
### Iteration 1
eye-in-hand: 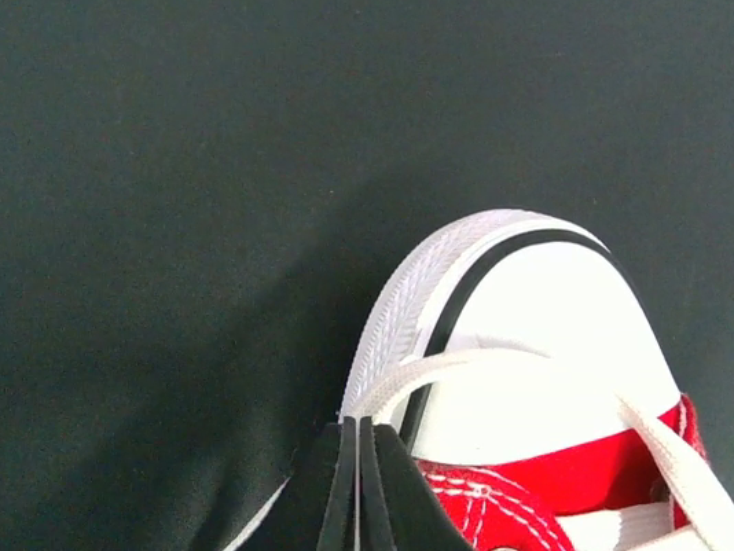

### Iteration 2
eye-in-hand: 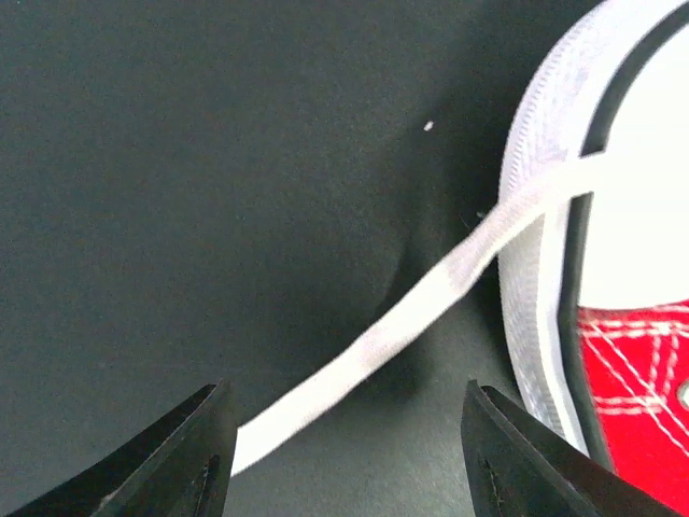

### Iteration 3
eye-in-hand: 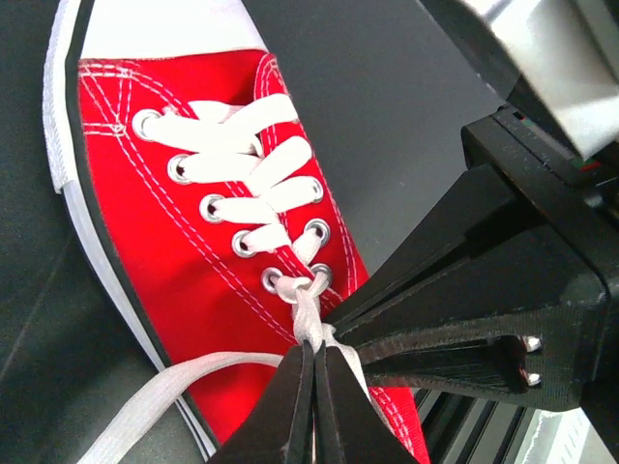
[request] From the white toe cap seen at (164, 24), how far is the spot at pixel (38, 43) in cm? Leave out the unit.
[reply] 5.4
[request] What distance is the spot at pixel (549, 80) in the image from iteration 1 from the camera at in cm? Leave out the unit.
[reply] 18.5
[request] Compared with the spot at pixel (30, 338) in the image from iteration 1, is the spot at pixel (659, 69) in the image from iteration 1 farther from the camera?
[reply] Yes
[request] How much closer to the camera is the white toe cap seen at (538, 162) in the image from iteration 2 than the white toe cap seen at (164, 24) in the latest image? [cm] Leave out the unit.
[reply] 4.4
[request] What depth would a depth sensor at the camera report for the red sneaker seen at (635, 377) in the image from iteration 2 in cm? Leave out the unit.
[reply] 7.9
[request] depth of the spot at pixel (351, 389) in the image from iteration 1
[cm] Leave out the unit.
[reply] 10.6
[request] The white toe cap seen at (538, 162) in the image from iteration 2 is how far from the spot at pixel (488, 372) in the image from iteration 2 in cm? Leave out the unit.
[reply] 6.1
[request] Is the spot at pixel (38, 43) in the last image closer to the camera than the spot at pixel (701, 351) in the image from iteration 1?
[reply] Yes
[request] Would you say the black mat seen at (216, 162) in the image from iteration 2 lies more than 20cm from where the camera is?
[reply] No
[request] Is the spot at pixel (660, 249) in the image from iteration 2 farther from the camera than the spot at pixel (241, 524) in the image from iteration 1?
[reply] No
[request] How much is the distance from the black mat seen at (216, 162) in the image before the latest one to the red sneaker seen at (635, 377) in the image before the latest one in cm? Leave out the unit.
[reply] 10.8
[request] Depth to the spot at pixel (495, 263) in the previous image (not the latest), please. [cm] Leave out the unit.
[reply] 11.1
